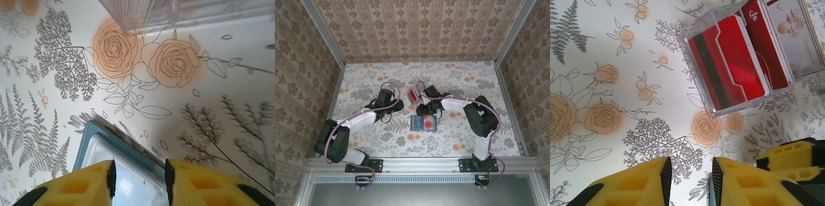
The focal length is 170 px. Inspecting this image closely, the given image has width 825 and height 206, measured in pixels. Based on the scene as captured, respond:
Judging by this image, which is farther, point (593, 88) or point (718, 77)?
point (718, 77)

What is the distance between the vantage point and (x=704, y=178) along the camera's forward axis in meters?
0.181

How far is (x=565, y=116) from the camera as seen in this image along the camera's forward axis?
0.434 ft

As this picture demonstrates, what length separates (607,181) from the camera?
0.064m

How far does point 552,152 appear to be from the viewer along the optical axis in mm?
125

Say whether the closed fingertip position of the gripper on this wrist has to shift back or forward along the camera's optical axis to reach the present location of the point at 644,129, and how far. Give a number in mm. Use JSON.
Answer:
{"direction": "forward", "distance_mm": 65}

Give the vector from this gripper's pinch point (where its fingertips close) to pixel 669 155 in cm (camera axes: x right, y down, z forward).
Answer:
(-2.1, 1.7, 7.3)

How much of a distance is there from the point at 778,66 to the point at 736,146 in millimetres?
105

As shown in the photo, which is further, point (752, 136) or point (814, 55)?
point (752, 136)

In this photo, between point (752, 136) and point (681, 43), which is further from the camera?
point (752, 136)

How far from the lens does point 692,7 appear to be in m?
0.207

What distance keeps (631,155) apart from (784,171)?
0.146 meters

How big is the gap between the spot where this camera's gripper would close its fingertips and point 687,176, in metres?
0.089

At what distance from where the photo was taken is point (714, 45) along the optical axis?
0.568ft

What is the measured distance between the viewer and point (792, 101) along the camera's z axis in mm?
275

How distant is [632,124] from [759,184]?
12.0cm

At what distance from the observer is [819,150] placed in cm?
17.0

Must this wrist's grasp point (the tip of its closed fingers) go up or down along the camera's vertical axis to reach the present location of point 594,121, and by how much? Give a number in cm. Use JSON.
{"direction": "up", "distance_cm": 1.8}

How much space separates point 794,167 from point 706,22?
7.27 inches

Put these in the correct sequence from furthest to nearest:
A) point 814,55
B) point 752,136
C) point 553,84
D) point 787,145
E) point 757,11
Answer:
point 752,136 → point 787,145 → point 814,55 → point 757,11 → point 553,84

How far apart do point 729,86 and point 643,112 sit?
0.092 metres

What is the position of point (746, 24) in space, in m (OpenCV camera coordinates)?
(0.058, -0.080, 0.168)

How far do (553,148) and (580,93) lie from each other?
46 millimetres

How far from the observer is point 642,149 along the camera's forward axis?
0.156 metres

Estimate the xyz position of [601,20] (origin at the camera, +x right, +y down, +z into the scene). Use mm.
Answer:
(-82, -78, 155)

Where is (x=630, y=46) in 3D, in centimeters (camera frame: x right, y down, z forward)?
(-5.8, -5.5, 16.4)

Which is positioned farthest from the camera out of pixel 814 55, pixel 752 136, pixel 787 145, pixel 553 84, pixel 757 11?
pixel 752 136
